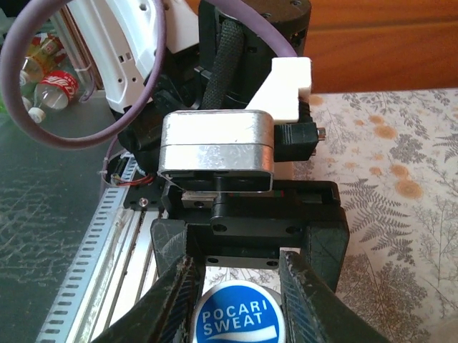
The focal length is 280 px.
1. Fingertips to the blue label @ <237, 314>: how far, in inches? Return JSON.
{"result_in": 0.6}
